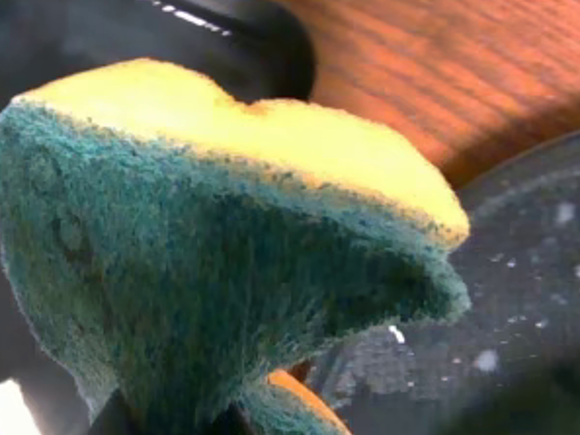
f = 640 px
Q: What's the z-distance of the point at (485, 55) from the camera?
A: 11.6 inches
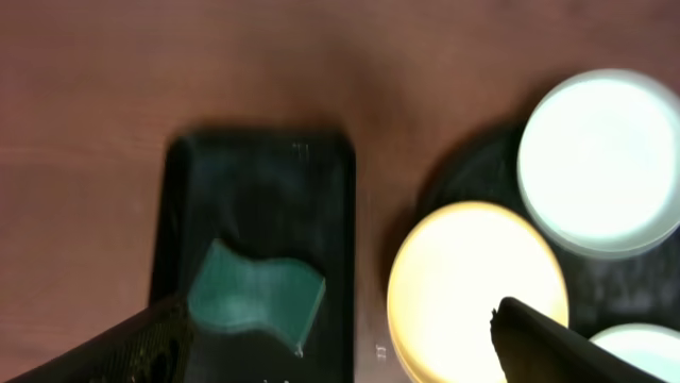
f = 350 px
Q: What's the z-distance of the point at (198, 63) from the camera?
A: 15.8 inches
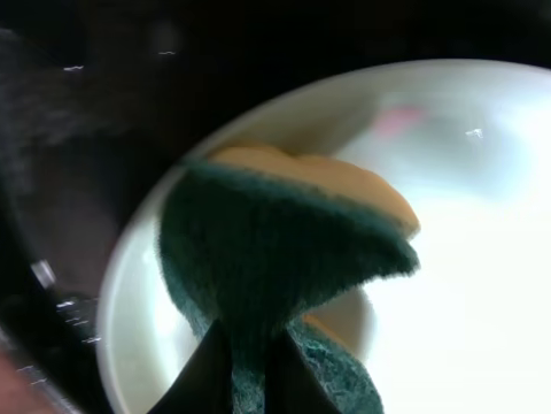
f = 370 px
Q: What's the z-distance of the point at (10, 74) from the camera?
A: 3.9 inches
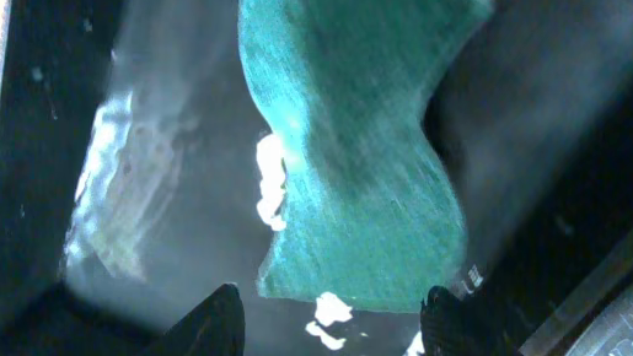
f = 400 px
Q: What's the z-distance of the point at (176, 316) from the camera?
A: 7.9 inches
